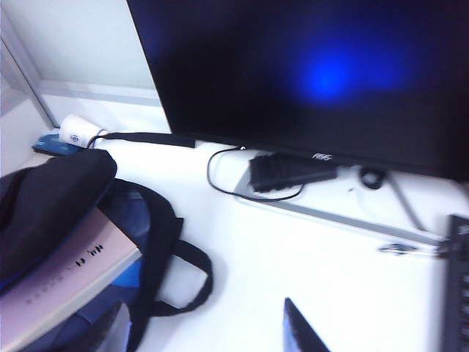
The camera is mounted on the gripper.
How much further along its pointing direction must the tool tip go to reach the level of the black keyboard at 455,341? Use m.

0.154m

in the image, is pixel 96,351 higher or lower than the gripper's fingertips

lower

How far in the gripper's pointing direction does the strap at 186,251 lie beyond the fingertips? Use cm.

29.0cm

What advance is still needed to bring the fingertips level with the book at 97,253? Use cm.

28.2cm

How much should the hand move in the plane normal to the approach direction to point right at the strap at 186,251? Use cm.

7.3cm to the left, then 26.4cm down

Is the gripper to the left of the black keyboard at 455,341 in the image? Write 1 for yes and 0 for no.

1

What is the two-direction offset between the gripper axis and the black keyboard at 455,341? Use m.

0.239m to the right, then 0.258m down

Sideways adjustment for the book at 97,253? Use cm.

19.9cm to the left

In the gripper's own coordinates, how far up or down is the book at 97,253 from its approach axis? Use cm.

26.3cm down

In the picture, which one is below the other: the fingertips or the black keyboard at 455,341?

the black keyboard at 455,341

